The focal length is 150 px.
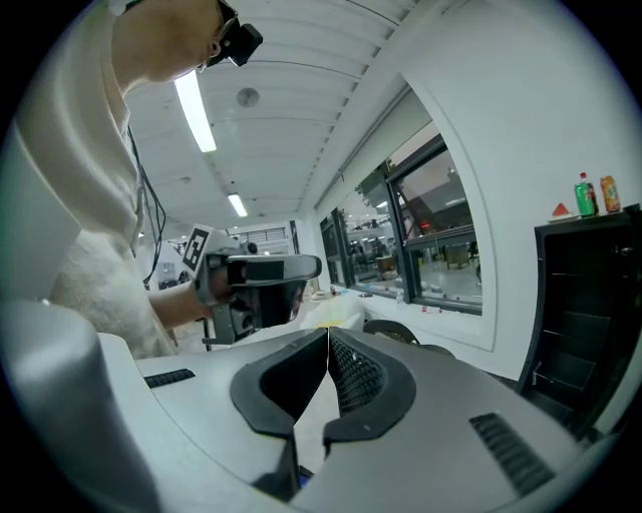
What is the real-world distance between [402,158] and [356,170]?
0.845 m

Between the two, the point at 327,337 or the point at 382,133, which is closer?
the point at 327,337

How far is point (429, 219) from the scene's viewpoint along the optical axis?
1.300 metres

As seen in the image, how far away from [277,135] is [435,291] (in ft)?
9.383

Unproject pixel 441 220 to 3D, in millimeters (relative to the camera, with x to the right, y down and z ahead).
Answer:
(1048, -341, 1185)

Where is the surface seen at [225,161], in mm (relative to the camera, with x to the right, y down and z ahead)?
(-1705, -1586, 1957)

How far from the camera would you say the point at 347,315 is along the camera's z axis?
1.865 m

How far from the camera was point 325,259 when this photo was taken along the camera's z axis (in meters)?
3.901

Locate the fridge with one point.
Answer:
[593, 302]

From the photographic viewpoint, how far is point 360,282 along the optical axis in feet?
9.014

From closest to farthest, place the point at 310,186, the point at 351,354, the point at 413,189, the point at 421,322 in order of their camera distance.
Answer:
the point at 351,354 → the point at 421,322 → the point at 413,189 → the point at 310,186

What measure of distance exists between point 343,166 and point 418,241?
1.817m

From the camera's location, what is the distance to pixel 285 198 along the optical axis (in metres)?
3.811

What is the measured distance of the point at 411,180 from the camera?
1.379m

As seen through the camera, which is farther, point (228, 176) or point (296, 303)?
point (228, 176)

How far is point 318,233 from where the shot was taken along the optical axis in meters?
3.992

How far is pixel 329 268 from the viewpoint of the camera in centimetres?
385.0

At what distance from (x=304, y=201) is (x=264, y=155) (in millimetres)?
2094
